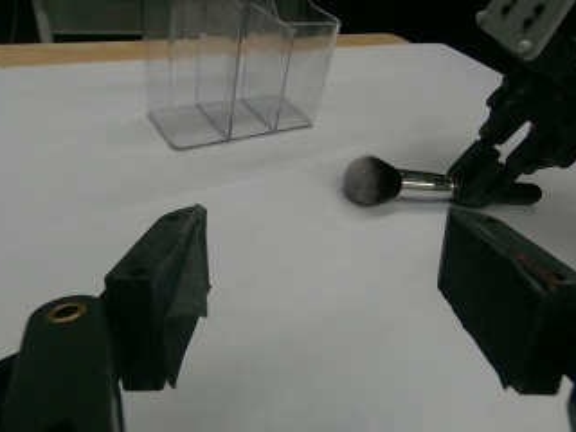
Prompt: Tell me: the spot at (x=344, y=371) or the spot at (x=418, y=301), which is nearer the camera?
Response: spot at (x=344, y=371)

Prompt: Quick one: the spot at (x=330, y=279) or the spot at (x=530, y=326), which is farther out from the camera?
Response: spot at (x=330, y=279)

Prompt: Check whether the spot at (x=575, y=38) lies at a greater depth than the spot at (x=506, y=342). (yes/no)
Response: yes

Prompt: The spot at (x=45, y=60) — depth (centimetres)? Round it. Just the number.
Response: 38

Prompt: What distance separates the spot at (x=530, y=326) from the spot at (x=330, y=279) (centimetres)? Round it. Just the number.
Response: 15

